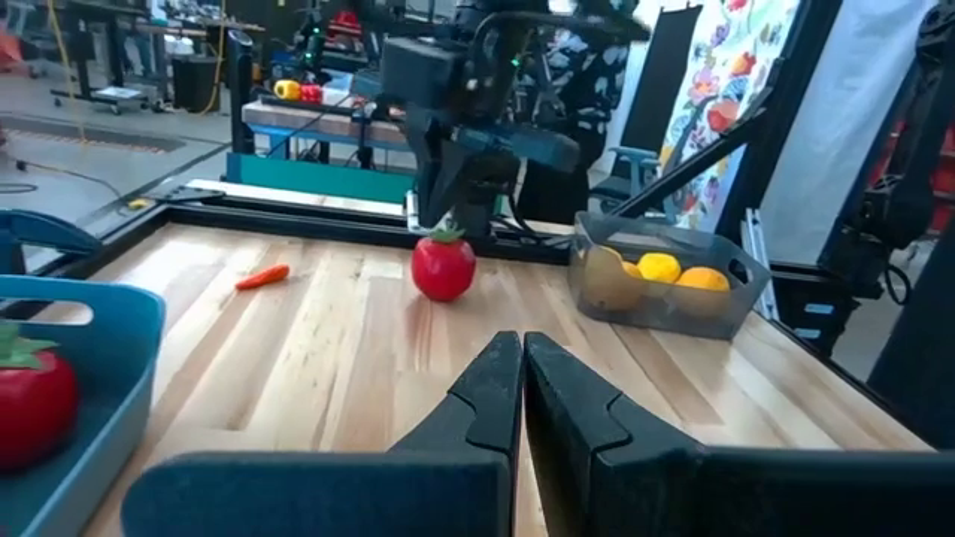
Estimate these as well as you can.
- what is distance of the blue basket to the camera
(Unit: millimetres)
- ~278 mm
- width check, the red tomato at pixel (x=442, y=260) vs 44 mm: is it wider
- yep
- What's the depth to the red tomato at pixel (x=442, y=260), in millimetres?
- ~485 mm
